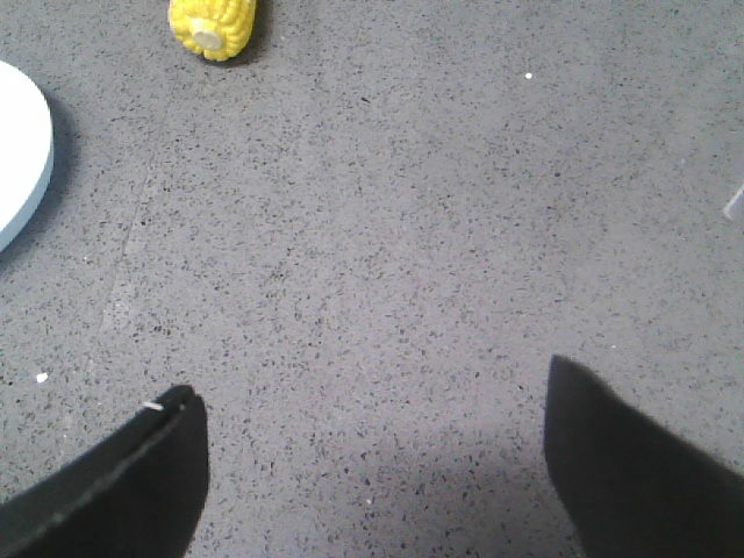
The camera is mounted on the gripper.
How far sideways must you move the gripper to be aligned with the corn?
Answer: Left: 10.0 centimetres
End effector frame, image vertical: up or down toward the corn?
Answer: Up
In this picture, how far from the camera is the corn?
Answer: 35.1 centimetres
